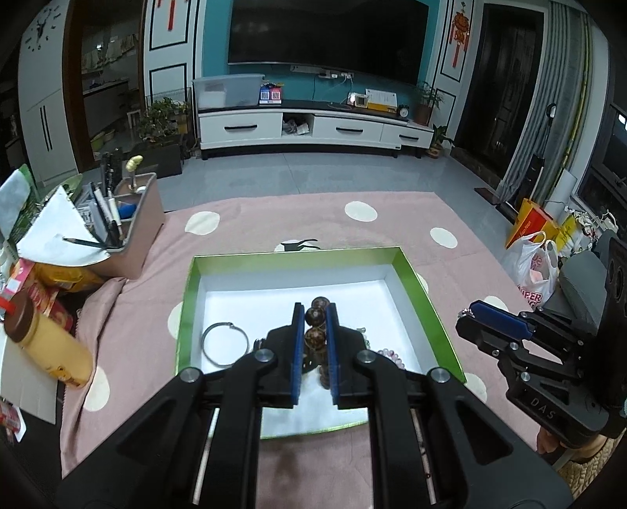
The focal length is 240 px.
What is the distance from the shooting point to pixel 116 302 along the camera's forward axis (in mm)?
270

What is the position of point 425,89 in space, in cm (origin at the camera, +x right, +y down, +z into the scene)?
(110.9, -157.2, 180.8)

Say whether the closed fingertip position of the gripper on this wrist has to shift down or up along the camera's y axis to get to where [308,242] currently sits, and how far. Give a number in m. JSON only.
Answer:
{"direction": "up", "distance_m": 0.044}

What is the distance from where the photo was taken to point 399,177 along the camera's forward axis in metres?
1.726

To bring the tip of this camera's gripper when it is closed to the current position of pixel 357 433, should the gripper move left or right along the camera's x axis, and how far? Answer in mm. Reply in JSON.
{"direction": "right", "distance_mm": 49}

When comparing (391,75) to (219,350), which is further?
(391,75)

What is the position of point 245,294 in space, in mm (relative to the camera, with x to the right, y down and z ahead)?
(-95, 65, 320)

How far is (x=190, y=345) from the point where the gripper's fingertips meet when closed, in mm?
169

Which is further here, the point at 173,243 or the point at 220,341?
the point at 173,243

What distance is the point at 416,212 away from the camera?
53.4cm

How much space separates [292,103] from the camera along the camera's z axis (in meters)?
1.615

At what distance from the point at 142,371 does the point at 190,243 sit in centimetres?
23.3

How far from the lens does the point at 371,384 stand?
2.53 inches

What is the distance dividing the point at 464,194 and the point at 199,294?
2096 millimetres

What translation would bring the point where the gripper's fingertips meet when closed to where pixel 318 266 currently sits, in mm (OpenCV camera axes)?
(7, -11, 185)

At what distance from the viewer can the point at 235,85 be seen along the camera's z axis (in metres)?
1.297

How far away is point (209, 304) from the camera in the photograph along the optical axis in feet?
0.984

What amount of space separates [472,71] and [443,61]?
1.643ft

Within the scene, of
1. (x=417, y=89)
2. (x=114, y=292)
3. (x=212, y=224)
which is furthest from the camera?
(x=417, y=89)

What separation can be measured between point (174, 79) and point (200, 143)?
62.7 centimetres

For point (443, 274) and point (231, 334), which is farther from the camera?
point (443, 274)

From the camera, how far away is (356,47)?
1444mm

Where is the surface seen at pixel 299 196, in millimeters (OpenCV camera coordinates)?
(-31, -109, 506)

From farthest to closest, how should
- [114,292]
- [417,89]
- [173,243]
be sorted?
[417,89] > [173,243] > [114,292]

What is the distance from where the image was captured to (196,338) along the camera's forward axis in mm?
239

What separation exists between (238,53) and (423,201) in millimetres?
1729

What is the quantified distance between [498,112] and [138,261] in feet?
11.978
